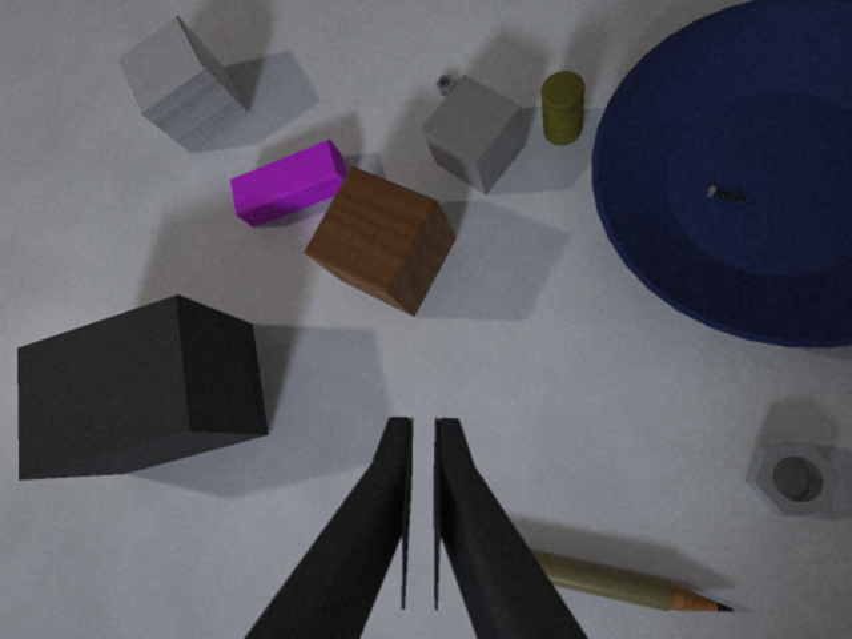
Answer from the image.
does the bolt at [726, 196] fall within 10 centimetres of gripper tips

no

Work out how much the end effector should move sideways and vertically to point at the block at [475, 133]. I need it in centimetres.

Shift 2.2 centimetres to the right and 7.7 centimetres up.

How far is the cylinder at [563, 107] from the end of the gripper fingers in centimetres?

approx 18.1 centimetres

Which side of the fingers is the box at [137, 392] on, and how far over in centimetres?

Estimate: 12.2 centimetres to the left.

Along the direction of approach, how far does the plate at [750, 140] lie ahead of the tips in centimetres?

14.8 centimetres or so.

